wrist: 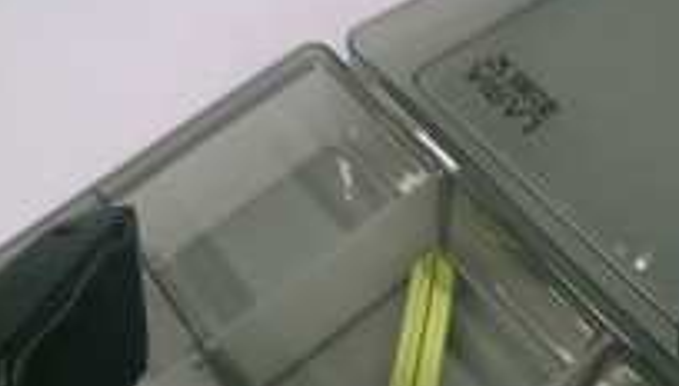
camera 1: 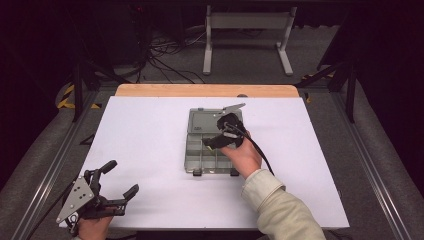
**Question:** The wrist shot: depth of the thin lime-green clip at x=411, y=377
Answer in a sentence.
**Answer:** The thin lime-green clip at x=411, y=377 sits about 17.2 cm away.

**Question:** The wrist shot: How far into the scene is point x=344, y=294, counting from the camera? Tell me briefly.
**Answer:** 17.0 cm, roughly.

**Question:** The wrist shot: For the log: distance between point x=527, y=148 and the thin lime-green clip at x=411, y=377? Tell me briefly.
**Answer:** About 6.8 cm apart.

